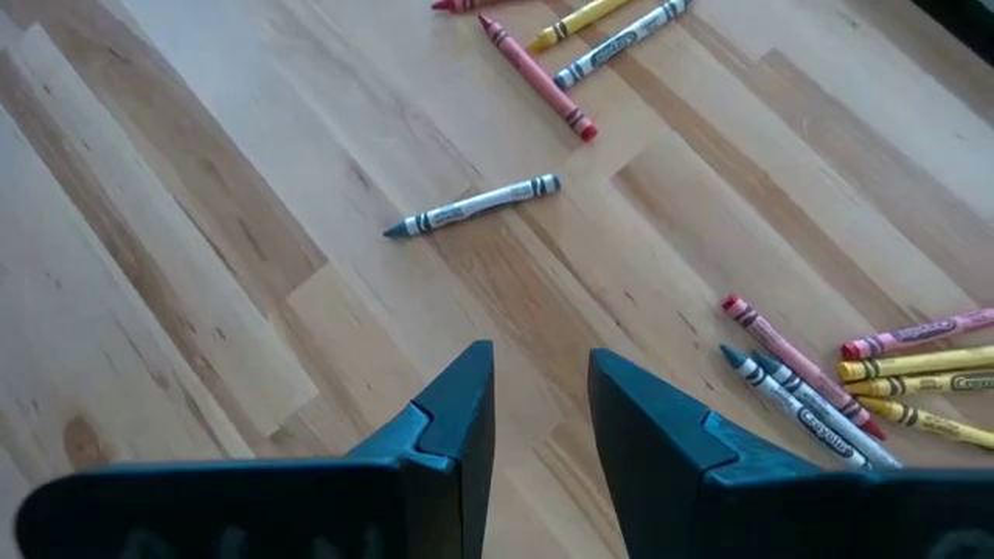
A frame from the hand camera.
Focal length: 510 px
- Suppose the yellow crayon at pixel (892, 410) stays put and the gripper edges left from the camera's view. Does the gap between them shrink?
(A) no
(B) yes
- A
- Which way should the camera pan to push the red crayon at pixel (736, 308) out of the frame as quickly as possible: left or right?
(A) right
(B) left
- B
- Suppose the picture is drawn on a screen starting at its top row. Which shows up first, the red crayon at pixel (736, 308) or the yellow crayon at pixel (892, 410)?
(A) the yellow crayon
(B) the red crayon
- B
- If the robot exchanged the positions of the red crayon at pixel (736, 308) and the yellow crayon at pixel (892, 410), would the red crayon at pixel (736, 308) appear on the left or right of the yellow crayon at pixel (892, 410)?
(A) left
(B) right
- B
